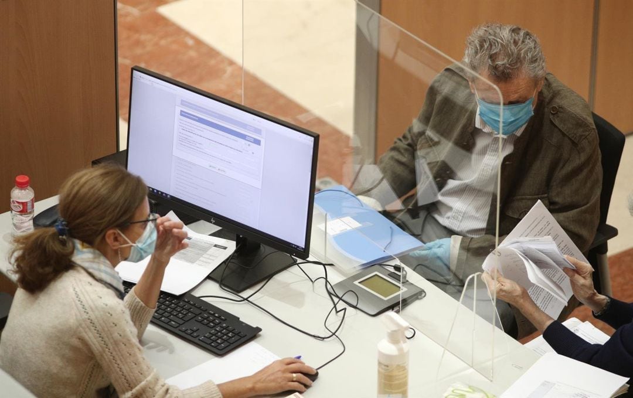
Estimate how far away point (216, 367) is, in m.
4.905
